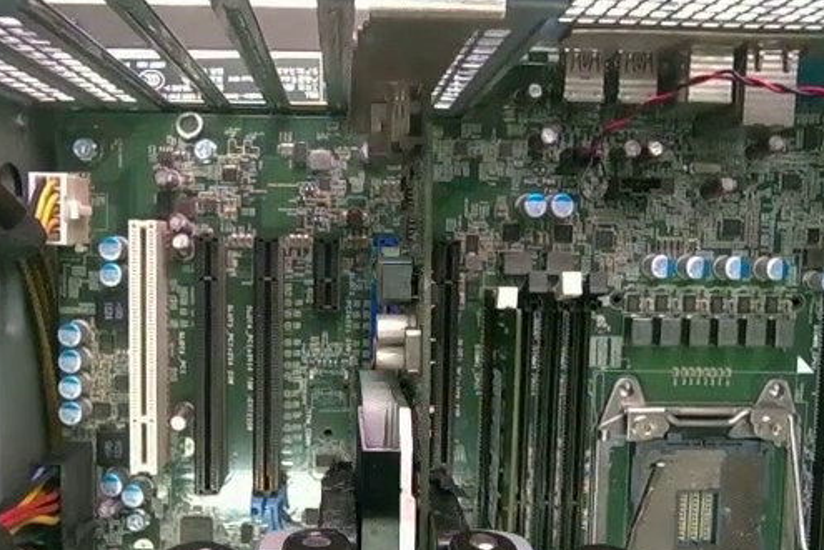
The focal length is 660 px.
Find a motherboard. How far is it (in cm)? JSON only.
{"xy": [603, 295], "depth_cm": 23.4}
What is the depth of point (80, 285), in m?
0.231
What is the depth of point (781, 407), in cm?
23.6
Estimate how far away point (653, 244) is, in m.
0.234
